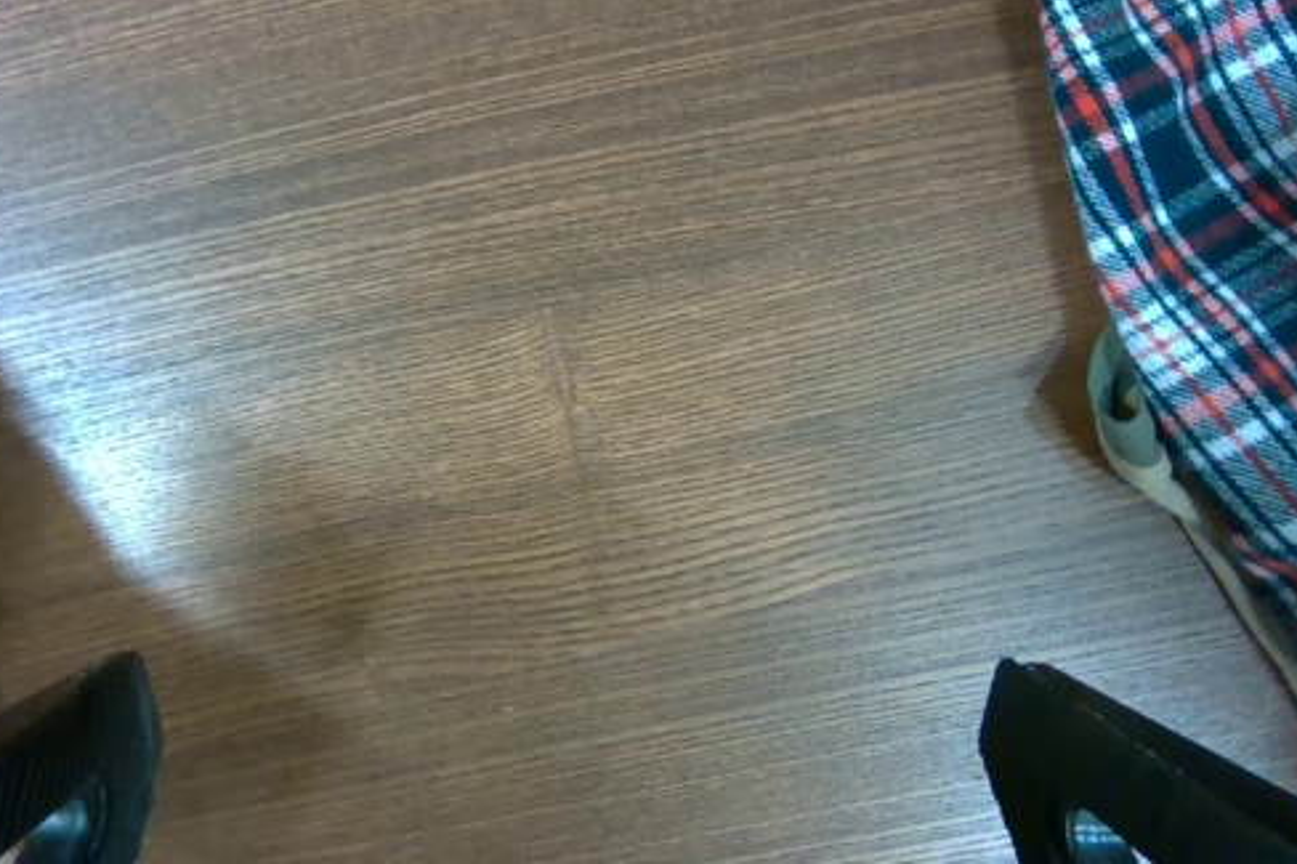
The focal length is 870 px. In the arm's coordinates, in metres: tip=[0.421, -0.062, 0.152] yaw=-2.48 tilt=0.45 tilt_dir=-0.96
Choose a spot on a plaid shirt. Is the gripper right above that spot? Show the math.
Plaid shirt: pixel (1245, 25)
Going straight down, the gripper lands at: (579, 515)
Error right in the image: about 0.189 m
Error up in the image: about 0.142 m
Image right, in the arm's axes = (cos(yaw), sin(yaw)) = (cos(-2.48), sin(-2.48)) = (-0.789, -0.614)
Image up, in the arm's axes = (-sin(yaw), cos(yaw)) = (0.614, -0.789)
Move = error right * image right + error up * image up = 0.189 * (-0.789, -0.614) + 0.142 * (0.614, -0.789) = (-0.062, -0.228) m
New position = tip + move = (0.421, -0.062) + (-0.062, -0.228) = (0.359, -0.290) m
Length of the move = sqrt((-0.062)^2 + (-0.228)^2) = 0.236 m
Lined up (within 0.02 m)? 0.236 >= 0.02, so no
